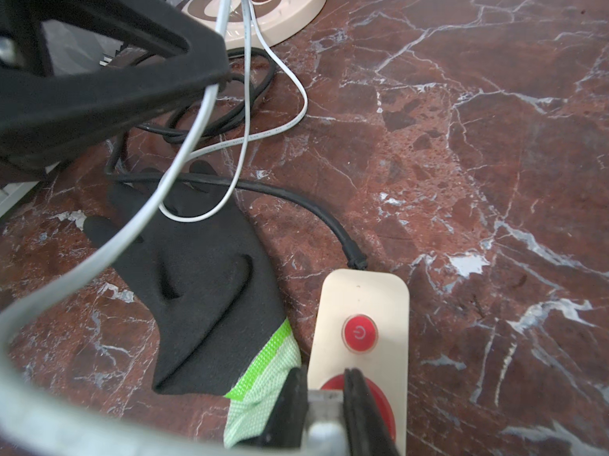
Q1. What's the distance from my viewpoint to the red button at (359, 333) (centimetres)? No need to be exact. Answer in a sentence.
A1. The red button at (359, 333) appears at a camera distance of 13 centimetres.

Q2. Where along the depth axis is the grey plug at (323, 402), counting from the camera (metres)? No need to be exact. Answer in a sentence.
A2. In camera coordinates, the grey plug at (323, 402) has a depth of 0.08 metres.

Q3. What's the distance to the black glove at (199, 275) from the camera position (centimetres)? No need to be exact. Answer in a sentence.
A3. The black glove at (199, 275) lies at roughly 19 centimetres from the camera.

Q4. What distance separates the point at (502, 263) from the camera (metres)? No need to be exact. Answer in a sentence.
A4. The point at (502, 263) appears at a camera distance of 0.15 metres.

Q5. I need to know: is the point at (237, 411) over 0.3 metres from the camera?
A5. no

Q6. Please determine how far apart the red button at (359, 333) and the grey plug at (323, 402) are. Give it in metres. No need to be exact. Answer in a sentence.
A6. The Euclidean distance from the red button at (359, 333) to the grey plug at (323, 402) measures 0.06 metres.

